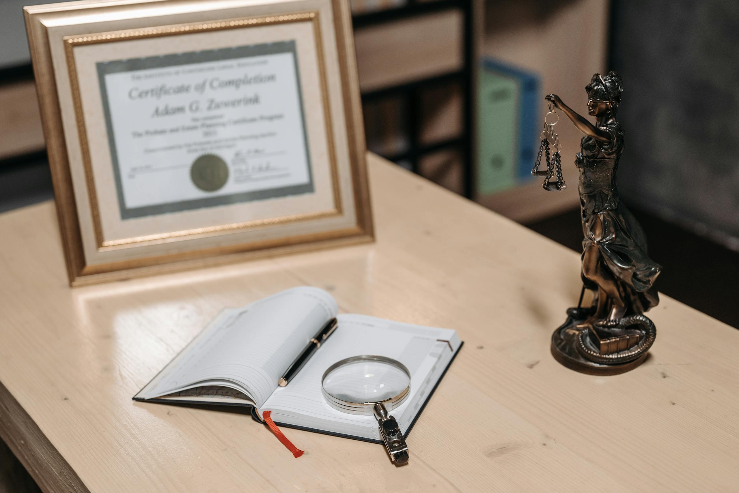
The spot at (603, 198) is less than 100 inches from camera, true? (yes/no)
Yes

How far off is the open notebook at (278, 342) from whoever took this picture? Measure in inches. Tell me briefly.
43.4 inches from the camera.

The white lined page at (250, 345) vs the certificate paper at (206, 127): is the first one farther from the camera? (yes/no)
No

